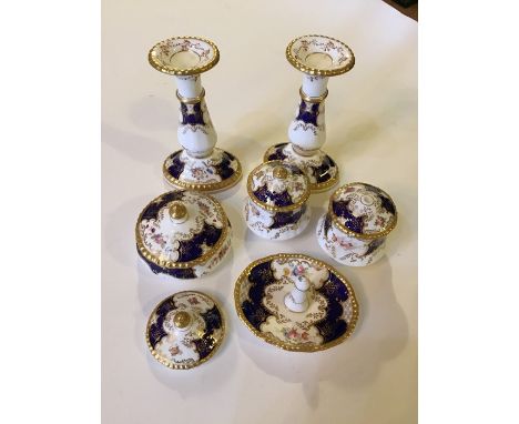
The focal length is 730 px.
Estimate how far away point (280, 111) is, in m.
0.870
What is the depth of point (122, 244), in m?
0.719
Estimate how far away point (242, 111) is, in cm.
86.4
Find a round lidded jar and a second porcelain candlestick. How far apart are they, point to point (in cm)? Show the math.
Round lidded jar: pixel (183, 234), depth: about 64.6 cm
Second porcelain candlestick: pixel (313, 108), depth: about 71.6 cm
Offset in the image plane: about 17.1 cm
Depth offset = 71.6 - 64.6 = 7.0 cm
Distance = sqrt(offset in the image plane^2 + depth offset^2) = sqrt(17.1^2 + 7.0^2) = 18.5 cm
